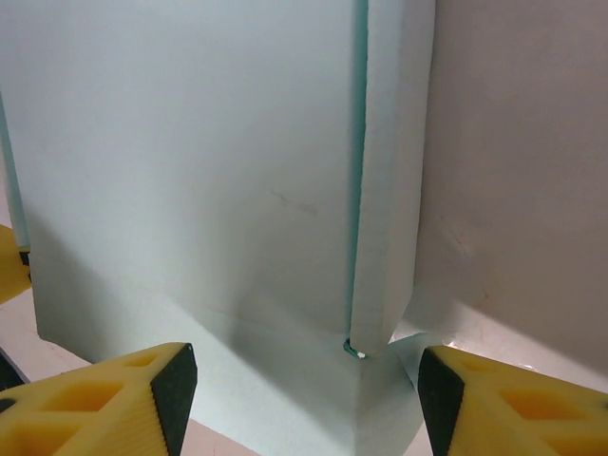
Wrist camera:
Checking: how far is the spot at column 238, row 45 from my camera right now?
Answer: 0.081 m
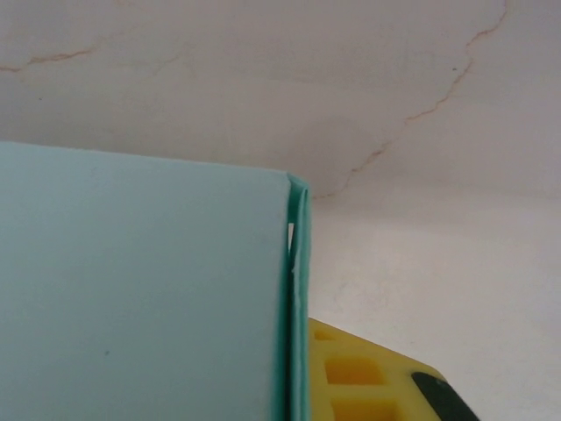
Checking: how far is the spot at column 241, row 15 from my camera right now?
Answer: 0.132 m
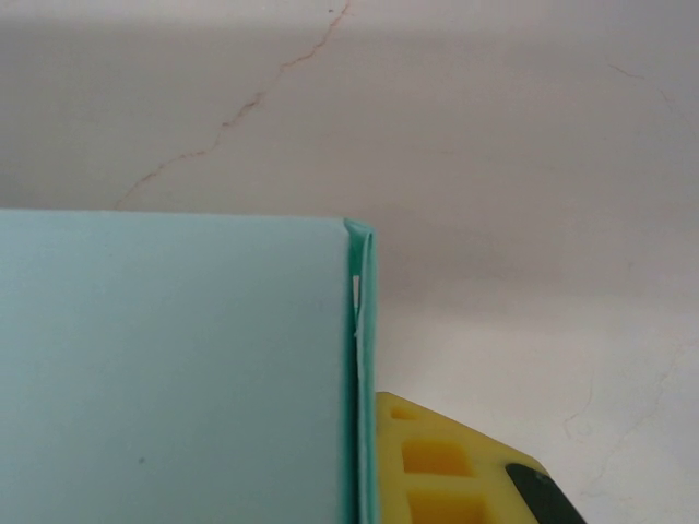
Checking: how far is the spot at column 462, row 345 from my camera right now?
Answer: 0.150 m
